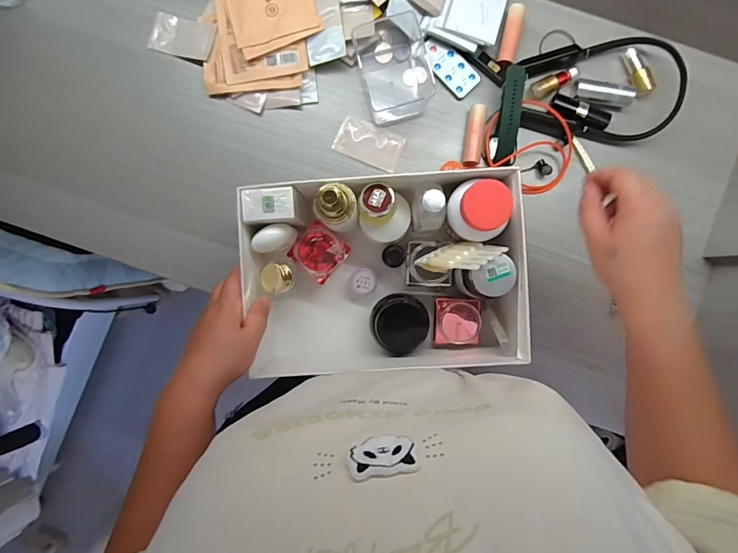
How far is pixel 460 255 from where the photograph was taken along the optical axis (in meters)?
0.435

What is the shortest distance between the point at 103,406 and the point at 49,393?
1.553ft

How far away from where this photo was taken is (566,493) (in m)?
0.216

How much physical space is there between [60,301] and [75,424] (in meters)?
0.549

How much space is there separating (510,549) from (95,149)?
0.636 m

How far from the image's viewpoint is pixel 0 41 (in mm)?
543

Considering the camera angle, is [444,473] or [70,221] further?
[70,221]

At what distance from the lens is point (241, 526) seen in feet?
0.729

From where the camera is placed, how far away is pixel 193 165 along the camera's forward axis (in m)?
0.561

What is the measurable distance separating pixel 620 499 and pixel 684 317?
179 mm

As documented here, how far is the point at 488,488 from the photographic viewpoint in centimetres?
22.3

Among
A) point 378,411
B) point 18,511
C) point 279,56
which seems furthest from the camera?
point 18,511

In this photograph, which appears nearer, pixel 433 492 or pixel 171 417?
pixel 433 492

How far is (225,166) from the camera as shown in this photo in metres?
0.558

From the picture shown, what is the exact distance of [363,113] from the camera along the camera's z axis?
1.765 ft

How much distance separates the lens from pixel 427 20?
0.521 meters

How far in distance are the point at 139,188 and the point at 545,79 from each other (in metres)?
0.549

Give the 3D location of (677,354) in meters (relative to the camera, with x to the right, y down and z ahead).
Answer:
(0.245, 0.062, 0.328)

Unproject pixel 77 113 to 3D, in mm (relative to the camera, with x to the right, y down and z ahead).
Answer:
(-385, -215, 547)

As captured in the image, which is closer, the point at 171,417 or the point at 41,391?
the point at 171,417

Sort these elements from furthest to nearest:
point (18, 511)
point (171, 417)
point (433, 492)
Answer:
point (18, 511) > point (171, 417) > point (433, 492)

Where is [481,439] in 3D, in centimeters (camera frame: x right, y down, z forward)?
(6.9, 10.0, 25.4)

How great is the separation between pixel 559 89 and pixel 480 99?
3.88 inches
